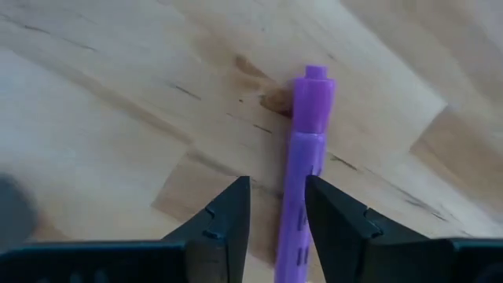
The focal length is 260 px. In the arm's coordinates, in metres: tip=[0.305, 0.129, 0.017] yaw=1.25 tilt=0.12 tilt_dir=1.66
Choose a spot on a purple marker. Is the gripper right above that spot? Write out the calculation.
Purple marker: at (315, 86)
Where the gripper would land: (270, 160)
Offset right in the image ≈ 0.017 m
Offset up in the image ≈ 0.040 m
Image right, in the arm's axes = (cos(yaw), sin(yaw)) = (cos(1.25), sin(1.25)) = (0.315, 0.949)
Image up, in the arm's axes = (-sin(yaw), cos(yaw)) = (-0.949, 0.315)
Move = offset right × image right + offset up × image up = 0.017 × (0.315, 0.949) + 0.040 × (-0.949, 0.315) = (-0.033, 0.029) m
Goal = tip + move = (0.305, 0.129) + (-0.033, 0.029) = (0.272, 0.158) m
Length of the move = √((-0.033)² + 0.029²) = 0.044 m
Lined up (within 0.02 m)? 0.044 ≥ 0.02, so no
